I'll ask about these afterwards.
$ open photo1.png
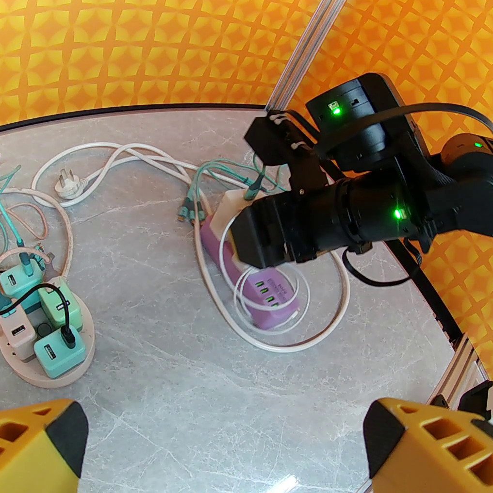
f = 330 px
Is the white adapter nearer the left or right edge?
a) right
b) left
b
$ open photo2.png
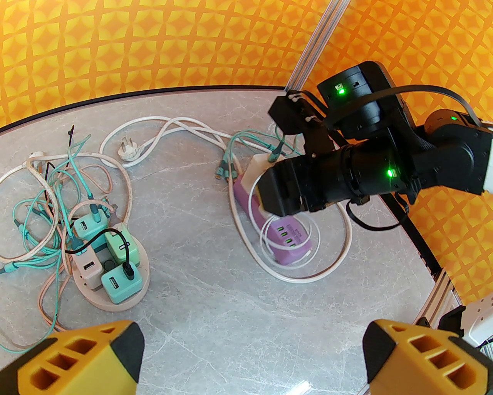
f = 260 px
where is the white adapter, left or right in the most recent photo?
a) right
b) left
b
